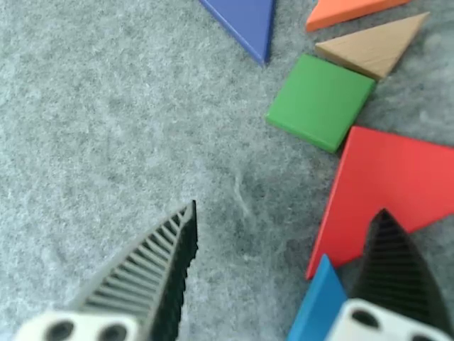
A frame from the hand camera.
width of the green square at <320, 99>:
3.4 cm
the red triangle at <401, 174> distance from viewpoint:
12.8 cm
